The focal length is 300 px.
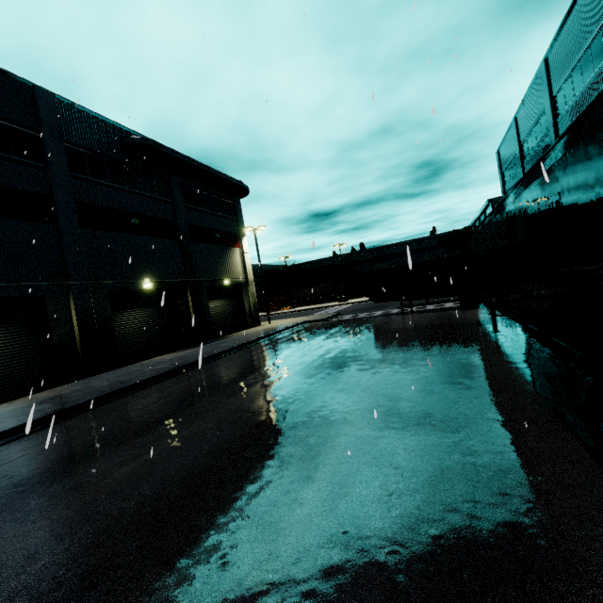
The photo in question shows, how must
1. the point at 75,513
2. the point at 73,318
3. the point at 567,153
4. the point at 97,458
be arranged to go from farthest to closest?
the point at 73,318 → the point at 97,458 → the point at 75,513 → the point at 567,153

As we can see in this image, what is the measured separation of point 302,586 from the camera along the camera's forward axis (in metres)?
2.81

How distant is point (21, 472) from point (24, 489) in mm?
1056

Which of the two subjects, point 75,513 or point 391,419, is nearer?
point 75,513

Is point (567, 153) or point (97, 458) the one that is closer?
point (567, 153)

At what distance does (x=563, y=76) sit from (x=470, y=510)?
2520 centimetres

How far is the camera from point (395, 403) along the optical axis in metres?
6.60

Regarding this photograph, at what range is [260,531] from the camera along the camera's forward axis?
3.56 meters

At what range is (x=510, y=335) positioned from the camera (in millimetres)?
10914

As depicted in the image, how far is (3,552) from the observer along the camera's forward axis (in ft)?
12.9

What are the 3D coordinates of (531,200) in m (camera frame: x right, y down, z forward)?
(3.78, -1.66, 4.95)

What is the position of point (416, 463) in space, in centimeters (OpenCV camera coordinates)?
(168, 235, 438)

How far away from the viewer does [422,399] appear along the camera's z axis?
6.57 metres

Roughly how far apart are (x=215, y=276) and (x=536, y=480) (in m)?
24.7

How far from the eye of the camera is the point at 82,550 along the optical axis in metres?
3.72

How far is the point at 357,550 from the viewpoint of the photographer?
309 centimetres

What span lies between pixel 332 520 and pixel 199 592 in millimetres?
1510

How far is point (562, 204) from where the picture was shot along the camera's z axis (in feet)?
12.8

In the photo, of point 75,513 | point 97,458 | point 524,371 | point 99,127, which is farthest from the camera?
point 99,127

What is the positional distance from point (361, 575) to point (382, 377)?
19.7 feet

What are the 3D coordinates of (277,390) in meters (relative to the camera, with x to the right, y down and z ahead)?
(-0.71, 2.64, 8.94)

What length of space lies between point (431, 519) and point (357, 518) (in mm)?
809

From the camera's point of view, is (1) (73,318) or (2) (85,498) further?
(1) (73,318)
